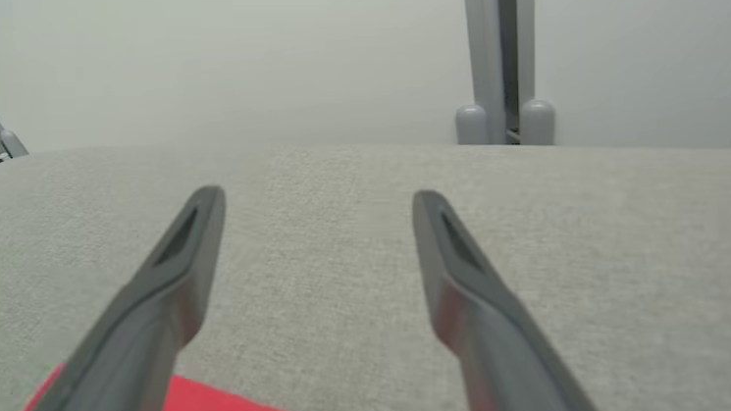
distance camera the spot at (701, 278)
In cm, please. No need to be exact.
~22 cm.

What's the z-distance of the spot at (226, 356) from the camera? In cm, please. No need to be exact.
~23 cm.

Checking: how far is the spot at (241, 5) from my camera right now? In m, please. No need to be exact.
~0.62 m.

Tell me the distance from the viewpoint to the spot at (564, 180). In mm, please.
~296 mm.

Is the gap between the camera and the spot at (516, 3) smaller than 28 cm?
No.

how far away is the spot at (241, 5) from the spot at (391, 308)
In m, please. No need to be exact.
~0.53 m.

